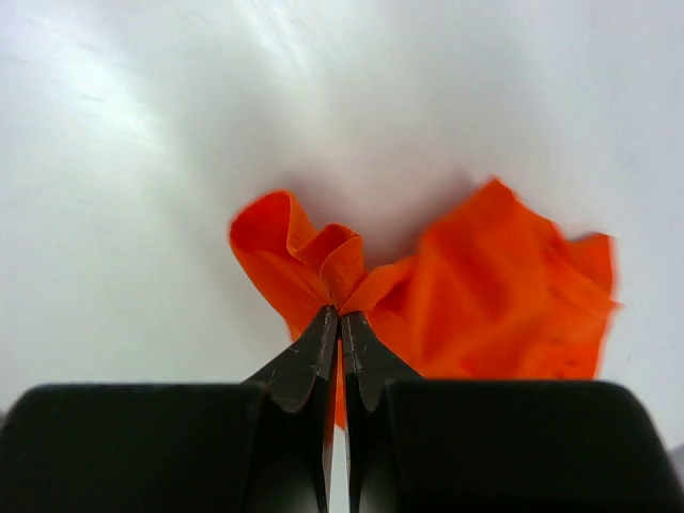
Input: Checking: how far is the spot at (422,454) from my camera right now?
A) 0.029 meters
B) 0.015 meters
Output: A
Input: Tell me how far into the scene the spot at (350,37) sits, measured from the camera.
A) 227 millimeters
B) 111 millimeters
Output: A
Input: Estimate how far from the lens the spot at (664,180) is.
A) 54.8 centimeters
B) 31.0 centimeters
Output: B
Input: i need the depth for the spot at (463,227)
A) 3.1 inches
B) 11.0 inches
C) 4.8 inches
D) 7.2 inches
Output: B
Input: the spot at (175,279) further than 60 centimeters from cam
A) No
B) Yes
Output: A
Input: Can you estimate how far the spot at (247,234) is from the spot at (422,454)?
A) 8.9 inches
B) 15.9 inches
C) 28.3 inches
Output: A
